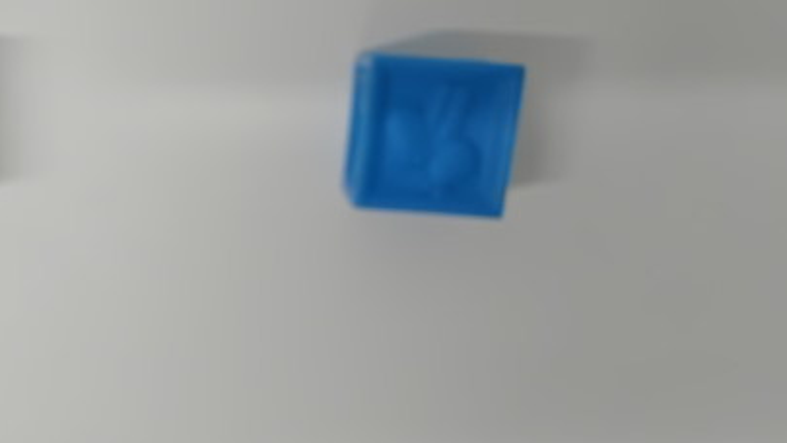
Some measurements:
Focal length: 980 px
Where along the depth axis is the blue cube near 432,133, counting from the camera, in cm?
35
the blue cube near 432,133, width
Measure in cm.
6
